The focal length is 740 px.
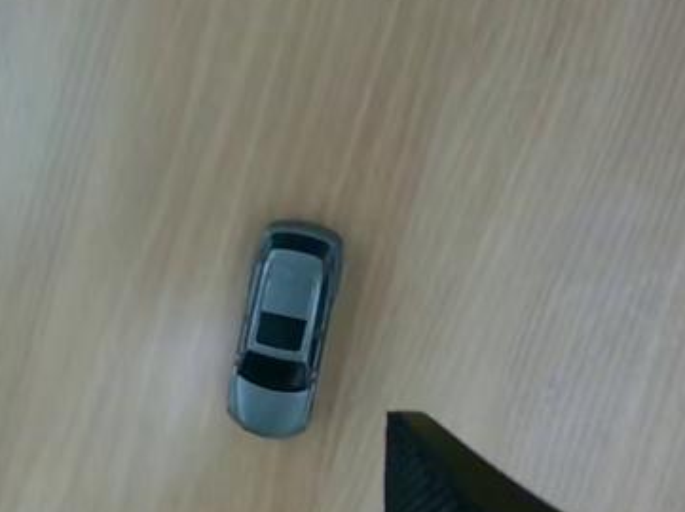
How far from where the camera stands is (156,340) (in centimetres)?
24.1

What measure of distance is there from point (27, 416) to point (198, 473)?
6.2cm

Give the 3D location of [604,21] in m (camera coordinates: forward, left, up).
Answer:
(0.235, -0.081, 0.073)

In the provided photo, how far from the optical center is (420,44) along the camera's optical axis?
23.4 cm

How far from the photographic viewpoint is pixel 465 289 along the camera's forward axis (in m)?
0.244

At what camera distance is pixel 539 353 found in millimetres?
247

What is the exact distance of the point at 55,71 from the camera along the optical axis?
229 millimetres

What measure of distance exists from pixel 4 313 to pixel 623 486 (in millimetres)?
214

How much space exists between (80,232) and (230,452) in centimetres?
8.9

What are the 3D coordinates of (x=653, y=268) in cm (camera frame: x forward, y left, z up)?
(24.6, -9.9, -0.4)

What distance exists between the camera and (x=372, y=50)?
0.233 meters

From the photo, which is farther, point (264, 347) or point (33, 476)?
point (33, 476)

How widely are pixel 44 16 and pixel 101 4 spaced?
0.063ft

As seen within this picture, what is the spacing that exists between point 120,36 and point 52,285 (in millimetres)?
85

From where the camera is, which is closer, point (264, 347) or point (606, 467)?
point (264, 347)

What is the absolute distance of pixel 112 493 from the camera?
24.7 centimetres

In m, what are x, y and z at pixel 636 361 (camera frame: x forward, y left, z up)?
(0.249, -0.094, -0.034)

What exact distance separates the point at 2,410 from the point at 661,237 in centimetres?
22.5

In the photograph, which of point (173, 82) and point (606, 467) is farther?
point (606, 467)

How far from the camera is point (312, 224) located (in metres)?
0.235

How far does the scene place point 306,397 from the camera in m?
0.230
